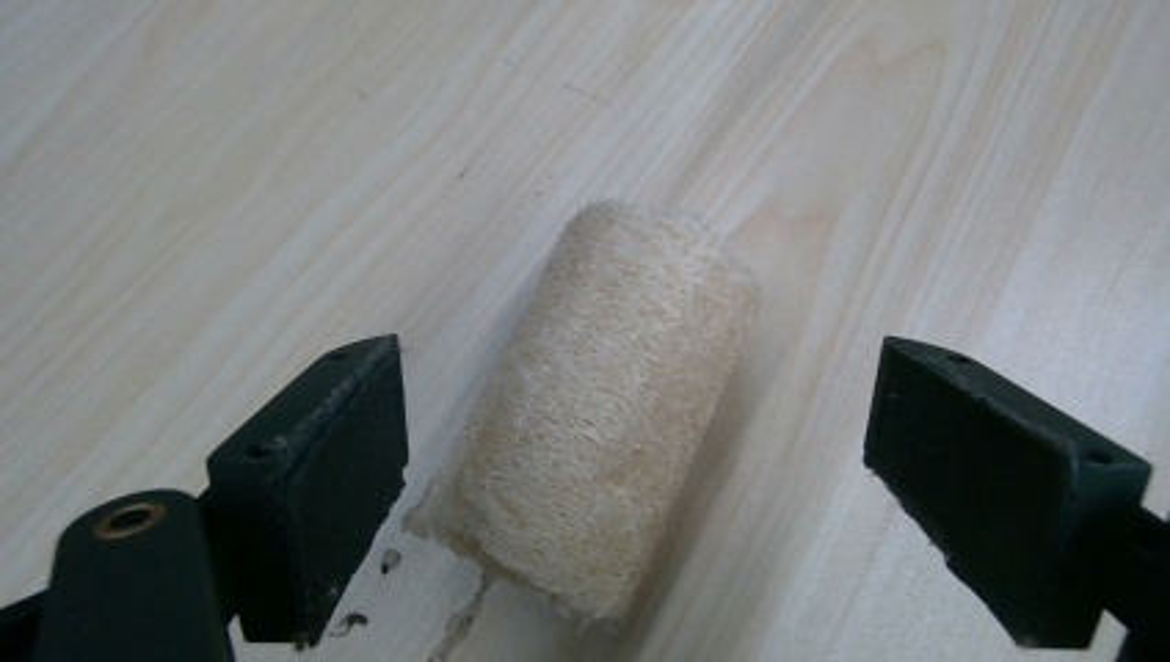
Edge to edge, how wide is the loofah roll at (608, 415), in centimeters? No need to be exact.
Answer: about 4 cm
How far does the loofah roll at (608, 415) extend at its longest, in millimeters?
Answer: about 77 mm
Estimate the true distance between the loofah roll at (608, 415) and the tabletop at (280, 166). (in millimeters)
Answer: about 156 mm
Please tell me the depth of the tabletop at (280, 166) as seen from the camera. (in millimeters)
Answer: about 201 mm
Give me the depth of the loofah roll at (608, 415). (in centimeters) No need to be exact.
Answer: about 11 cm
